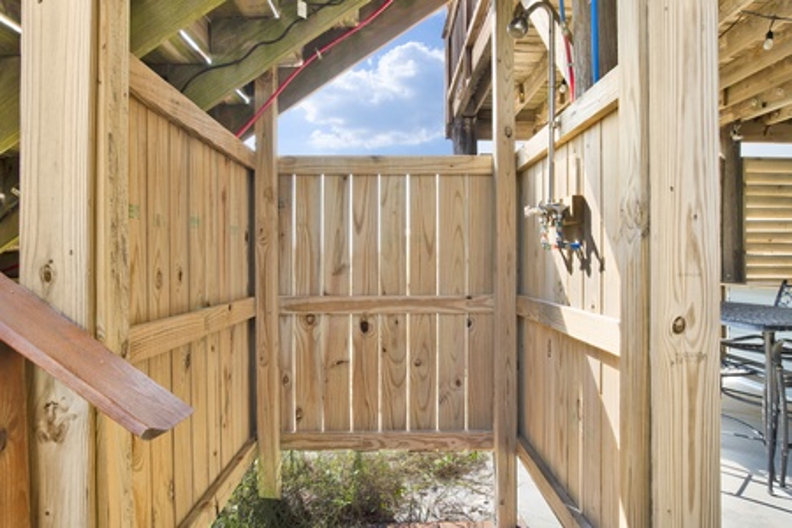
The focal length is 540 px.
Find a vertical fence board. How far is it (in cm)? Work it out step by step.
Position in the image: (393, 289)
Opposite edges: (393, 176), (393, 430)
Size in pixels = 430 - 176 = 254 px
Actual size: about 148.2 cm
Depth = focal length * actual size / size in pixels = 540 * 148.2 / 254 = 315.1 cm
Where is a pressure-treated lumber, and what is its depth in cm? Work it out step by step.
Position in the image: (268, 293)
Opposite edges: (264, 74), (268, 497)
Size in pixels = sqrt((268 - 264)^2 + (497 - 74)^2) = 423 px
Actual size: about 235.5 cm
Depth = focal length * actual size / size in pixels = 540 * 235.5 / 423 = 300.6 cm
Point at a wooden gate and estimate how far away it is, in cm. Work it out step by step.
Position in the image: (388, 301)
Opposite edges: (384, 446), (388, 161)
Size in pixels = sqrt((388 - 384)^2 + (446 - 161)^2) = 285 px
Actual size: about 166.4 cm
Depth = focal length * actual size / size in pixels = 540 * 166.4 / 285 = 315.3 cm
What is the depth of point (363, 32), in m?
3.15
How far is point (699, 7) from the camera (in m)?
1.63
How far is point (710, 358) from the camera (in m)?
1.64
